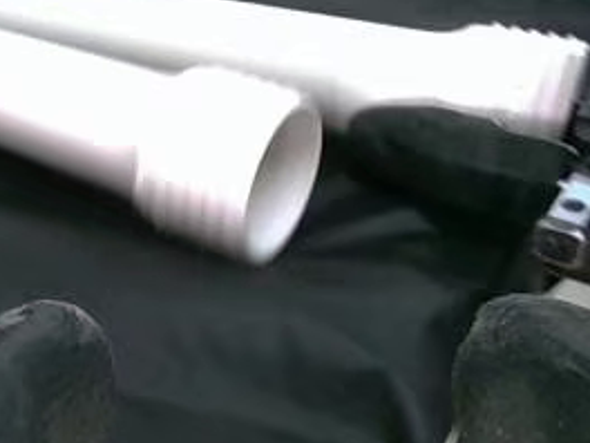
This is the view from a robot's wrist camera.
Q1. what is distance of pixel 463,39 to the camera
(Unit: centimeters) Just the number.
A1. 32.0

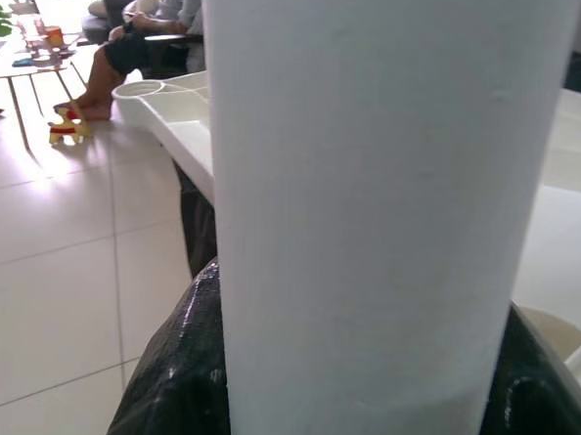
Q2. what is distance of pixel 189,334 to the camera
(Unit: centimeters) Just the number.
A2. 6.2

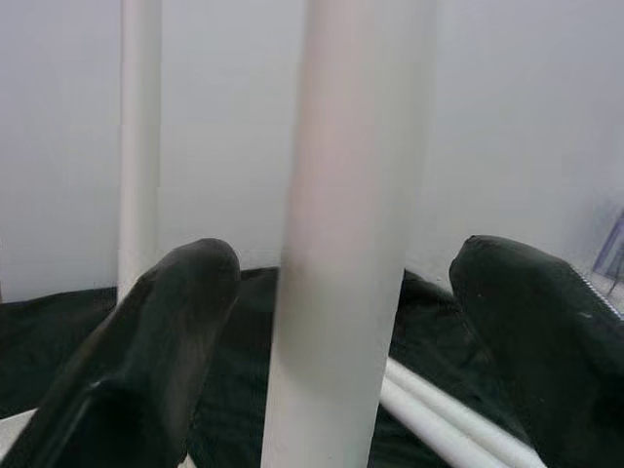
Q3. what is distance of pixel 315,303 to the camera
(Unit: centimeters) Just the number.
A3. 9.8

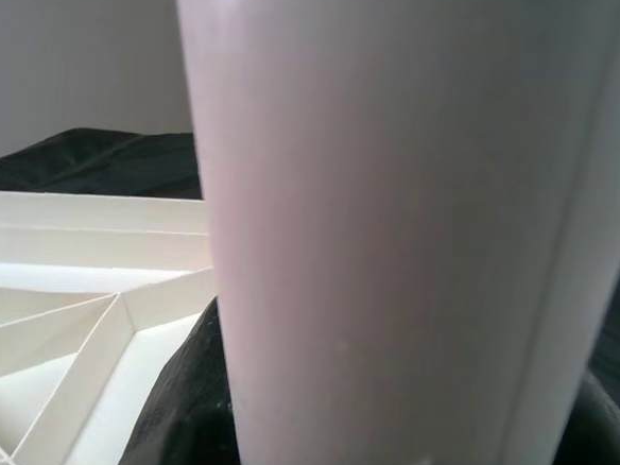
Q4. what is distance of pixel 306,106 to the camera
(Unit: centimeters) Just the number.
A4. 4.3

